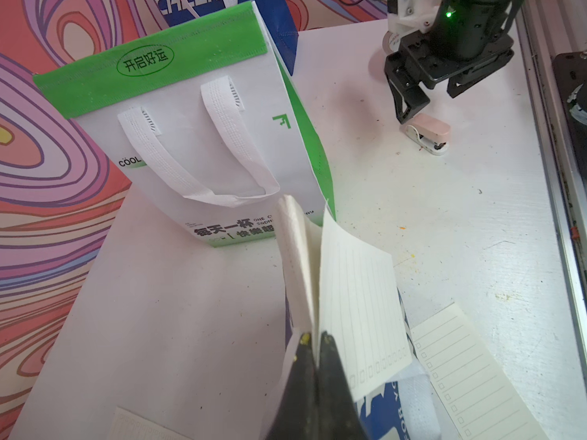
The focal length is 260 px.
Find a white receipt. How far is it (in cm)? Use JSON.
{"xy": [486, 407], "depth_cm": 26.5}
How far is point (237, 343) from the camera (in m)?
0.354
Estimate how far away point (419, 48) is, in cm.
28.9
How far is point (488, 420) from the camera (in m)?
0.261
